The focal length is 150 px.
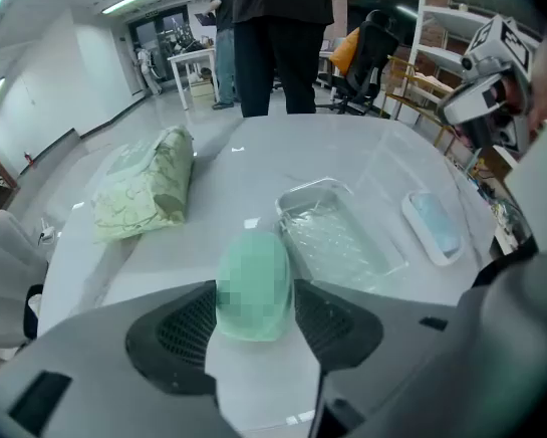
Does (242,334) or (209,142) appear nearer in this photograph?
(242,334)

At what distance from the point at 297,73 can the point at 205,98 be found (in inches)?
93.47

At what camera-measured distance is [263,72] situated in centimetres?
45.4

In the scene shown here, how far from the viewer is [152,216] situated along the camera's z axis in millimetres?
106

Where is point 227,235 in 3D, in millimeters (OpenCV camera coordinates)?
(-47, 18, 151)

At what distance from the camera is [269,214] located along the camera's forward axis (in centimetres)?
16.9

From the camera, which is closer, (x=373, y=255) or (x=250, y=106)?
(x=373, y=255)

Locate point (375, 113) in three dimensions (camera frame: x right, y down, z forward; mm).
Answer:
(1496, -1450, 1666)

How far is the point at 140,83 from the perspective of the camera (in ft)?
7.403

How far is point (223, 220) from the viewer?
0.160 m

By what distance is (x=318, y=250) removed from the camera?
0.474 feet

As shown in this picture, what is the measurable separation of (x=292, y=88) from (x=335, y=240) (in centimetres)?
67.0

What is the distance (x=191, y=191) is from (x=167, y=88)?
16.320 ft

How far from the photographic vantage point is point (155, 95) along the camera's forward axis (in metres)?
2.593

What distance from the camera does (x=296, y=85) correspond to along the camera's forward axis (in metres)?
0.497

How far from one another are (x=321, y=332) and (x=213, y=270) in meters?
0.101

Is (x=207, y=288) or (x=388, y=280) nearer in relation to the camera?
(x=207, y=288)
